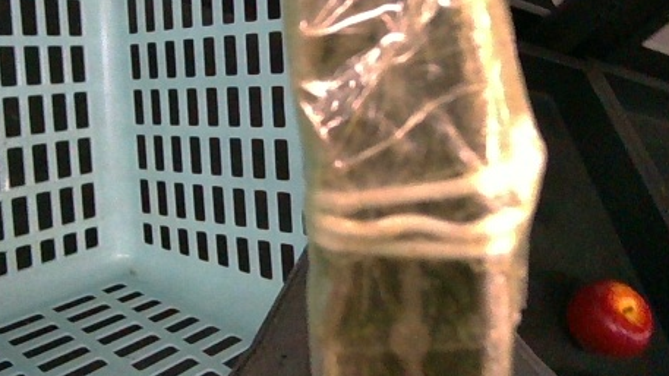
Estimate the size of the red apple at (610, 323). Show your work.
Actual size: about 8.1 cm
Edges: (610, 281), (610, 356)
Size in the image = 356 - 281 = 75 px
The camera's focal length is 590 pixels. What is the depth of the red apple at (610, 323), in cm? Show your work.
Distance = focal length * actual size / size in the image = 590 * 8.1 / 75 = 63.7 cm
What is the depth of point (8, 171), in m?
0.310
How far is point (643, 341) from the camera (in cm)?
63.5
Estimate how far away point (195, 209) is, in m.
0.327
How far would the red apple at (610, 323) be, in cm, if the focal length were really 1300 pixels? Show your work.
Distance = focal length * actual size / size in the image = 1300 * 8.1 / 75 = 140.4 cm
